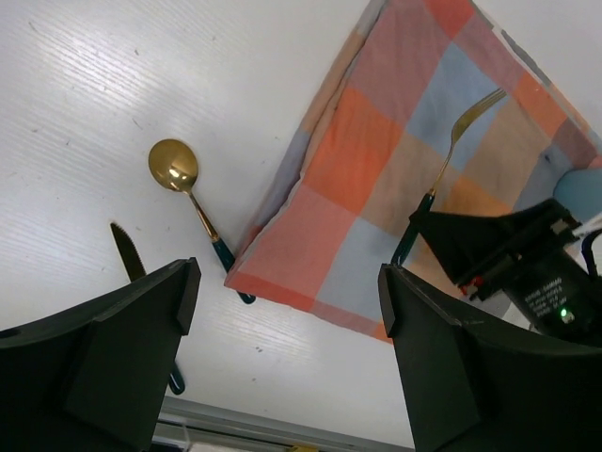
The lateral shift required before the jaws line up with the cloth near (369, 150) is 7.6 centimetres to the right.
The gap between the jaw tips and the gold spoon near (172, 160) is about 22.1 centimetres.
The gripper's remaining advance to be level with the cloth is 22.9 centimetres.
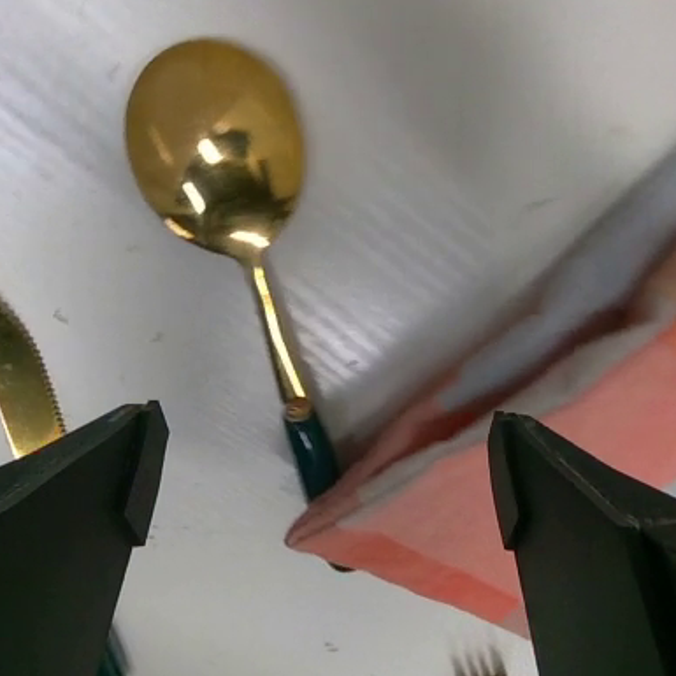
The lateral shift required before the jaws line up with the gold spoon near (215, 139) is 2.5 centimetres to the left.
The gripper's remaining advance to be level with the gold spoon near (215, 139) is 5.5 centimetres.
